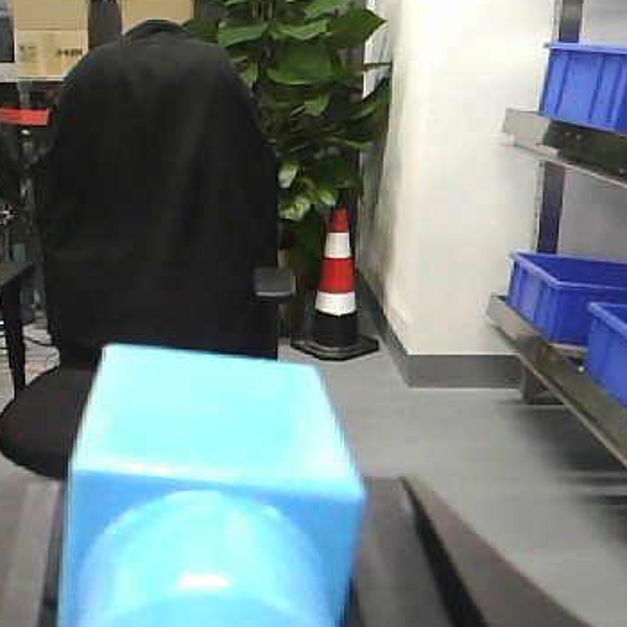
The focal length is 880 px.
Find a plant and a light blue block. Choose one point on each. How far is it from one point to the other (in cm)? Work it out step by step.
Plant: pixel (307, 29), depth ≈ 272.3 cm
Light blue block: pixel (208, 495), depth ≈ 8.2 cm
Offset in the image plane ≈ 93.2 cm
Depth offset = 272.3 - 8.2 = 264.1 cm
Total distance = sqrt(offset in the image plane^2 + depth offset^2) = sqrt(93.2^2 + 264.1^2) = 280.1 cm
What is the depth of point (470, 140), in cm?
260.9
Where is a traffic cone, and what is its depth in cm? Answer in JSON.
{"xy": [335, 283], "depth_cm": 301.8}
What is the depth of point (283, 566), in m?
0.078
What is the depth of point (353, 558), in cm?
8.8
